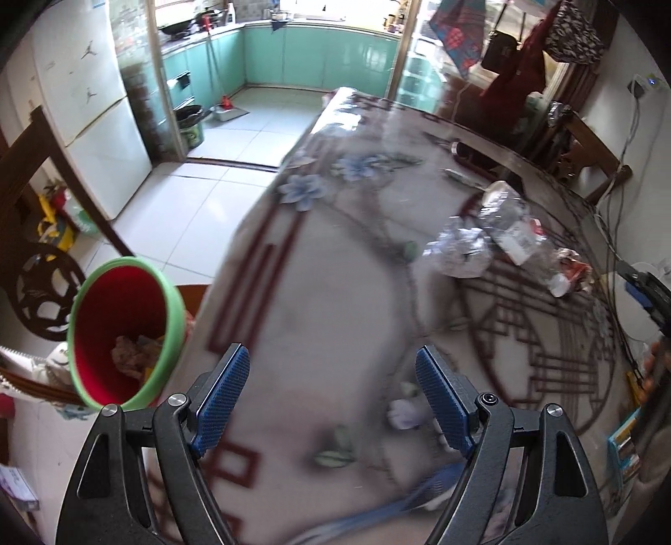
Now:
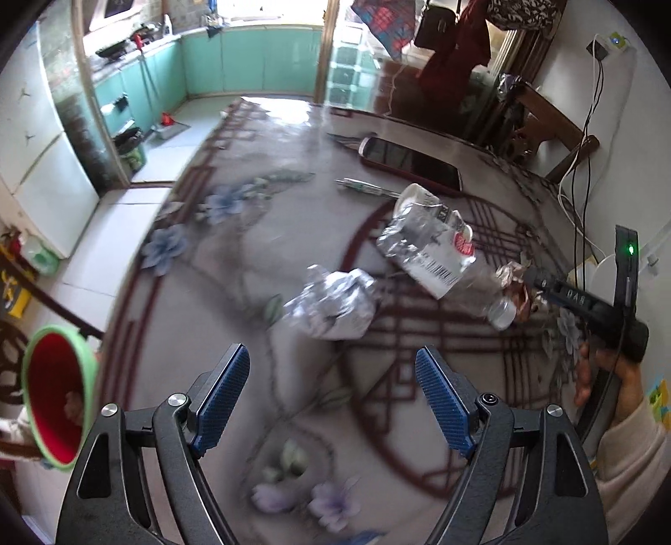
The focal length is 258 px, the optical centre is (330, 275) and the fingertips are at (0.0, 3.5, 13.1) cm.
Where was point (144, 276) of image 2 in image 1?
[283, 209]
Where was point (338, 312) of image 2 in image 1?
[469, 252]
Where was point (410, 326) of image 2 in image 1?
[501, 281]
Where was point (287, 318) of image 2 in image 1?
[425, 256]
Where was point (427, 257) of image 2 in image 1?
[516, 230]
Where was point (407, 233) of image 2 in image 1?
[502, 212]
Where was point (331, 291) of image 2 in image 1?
[464, 237]
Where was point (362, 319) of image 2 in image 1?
[485, 259]
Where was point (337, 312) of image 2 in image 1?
[469, 251]
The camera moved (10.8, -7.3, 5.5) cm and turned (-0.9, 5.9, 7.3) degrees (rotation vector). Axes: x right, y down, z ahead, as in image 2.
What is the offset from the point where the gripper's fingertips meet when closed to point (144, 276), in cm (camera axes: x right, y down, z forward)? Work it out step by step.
In image 1: (283, 209)
Lens distortion: too large to triangulate
Depth: about 22.5 cm
Right of the camera: about -20.2 cm
Down from the camera: about 0.1 cm
Offset = (right, down, depth) - fingertips = (-20.2, 0.1, 22.5) - (0.0, 3.5, 13.1) = (-20.2, -3.4, 9.4) cm
Between the fingers? no
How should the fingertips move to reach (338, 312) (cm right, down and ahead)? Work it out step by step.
In image 1: (469, 252)
Lens distortion: too large to triangulate
Depth: about 19.3 cm
Right of the camera = (x - centre x) * depth / focal length = (338 - 330) * 19.3 / 258 = 0.6 cm
Down from the camera = (y - centre y) * depth / focal length = (312 - 275) * 19.3 / 258 = 2.8 cm
Offset = (right, down, depth) - fingertips = (0.6, 2.8, 19.3) - (0.0, 3.5, 13.1) = (0.6, -0.7, 6.2) cm
Between the fingers? no
